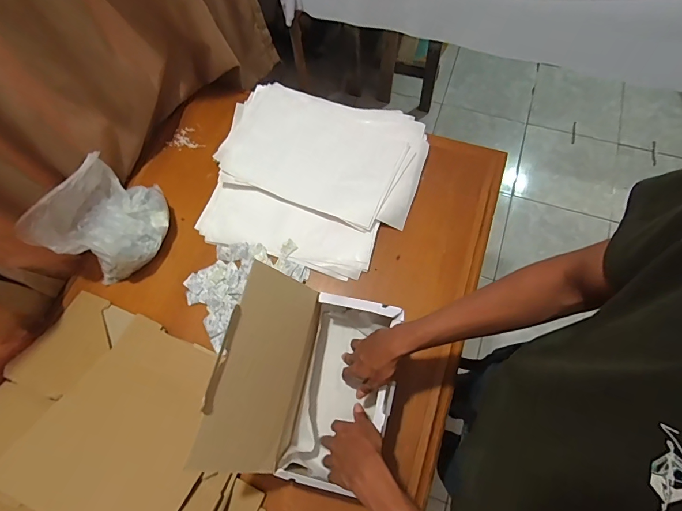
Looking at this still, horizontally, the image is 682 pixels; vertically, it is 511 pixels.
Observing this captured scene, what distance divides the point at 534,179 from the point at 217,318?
149.9 cm

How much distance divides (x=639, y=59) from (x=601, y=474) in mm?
1034

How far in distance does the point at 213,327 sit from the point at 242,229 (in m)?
0.20

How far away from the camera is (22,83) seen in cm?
60.1

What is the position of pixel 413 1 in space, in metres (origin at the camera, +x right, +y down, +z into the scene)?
(0.178, -0.625, 0.954)

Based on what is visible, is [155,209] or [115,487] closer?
[115,487]

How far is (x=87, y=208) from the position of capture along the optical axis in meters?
0.76

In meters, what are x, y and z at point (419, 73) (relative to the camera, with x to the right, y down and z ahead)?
(0.354, -0.813, 1.729)

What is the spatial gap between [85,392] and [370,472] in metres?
0.52

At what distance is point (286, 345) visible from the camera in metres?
0.61

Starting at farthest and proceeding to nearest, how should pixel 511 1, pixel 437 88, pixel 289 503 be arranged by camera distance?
1. pixel 437 88
2. pixel 511 1
3. pixel 289 503

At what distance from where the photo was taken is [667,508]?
0.21 metres

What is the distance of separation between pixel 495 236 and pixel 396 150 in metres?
0.90

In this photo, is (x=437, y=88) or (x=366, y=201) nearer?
(x=366, y=201)

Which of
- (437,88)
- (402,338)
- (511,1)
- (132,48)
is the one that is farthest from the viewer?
(437,88)

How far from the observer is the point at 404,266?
768mm

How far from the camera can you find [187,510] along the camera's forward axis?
0.58m

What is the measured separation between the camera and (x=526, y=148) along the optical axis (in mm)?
1765

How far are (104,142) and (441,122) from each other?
4.861ft

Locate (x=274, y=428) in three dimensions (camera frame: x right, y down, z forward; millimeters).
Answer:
(-100, 259, 577)

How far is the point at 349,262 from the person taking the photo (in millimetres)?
760

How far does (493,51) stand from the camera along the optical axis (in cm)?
101.2

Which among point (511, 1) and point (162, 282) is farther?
point (511, 1)
